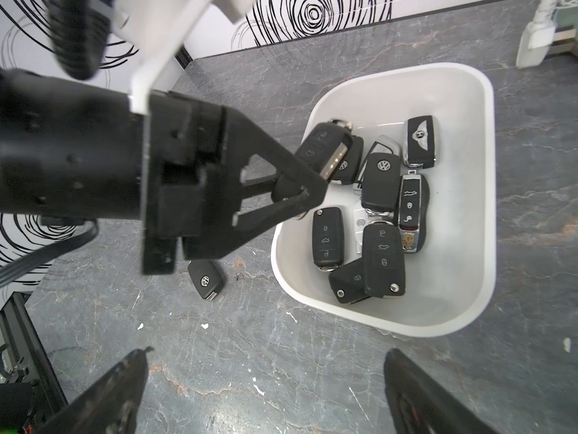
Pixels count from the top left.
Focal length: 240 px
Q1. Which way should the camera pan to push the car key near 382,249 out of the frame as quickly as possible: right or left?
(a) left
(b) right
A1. a

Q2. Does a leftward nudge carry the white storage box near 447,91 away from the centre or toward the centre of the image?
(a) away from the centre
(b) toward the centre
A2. b

